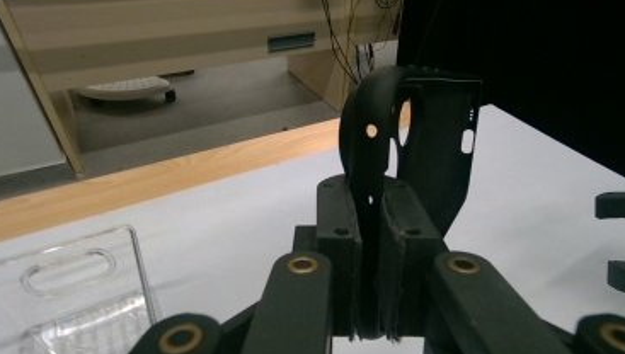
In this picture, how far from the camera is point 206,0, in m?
Approx. 1.287 meters
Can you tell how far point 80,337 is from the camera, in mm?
Approx. 282 millimeters
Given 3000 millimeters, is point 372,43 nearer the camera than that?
Yep
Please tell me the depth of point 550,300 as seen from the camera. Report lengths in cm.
Approx. 32.4 centimeters
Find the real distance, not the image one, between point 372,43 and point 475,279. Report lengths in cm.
Approx. 182.2 centimeters
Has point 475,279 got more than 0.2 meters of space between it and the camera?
Nope
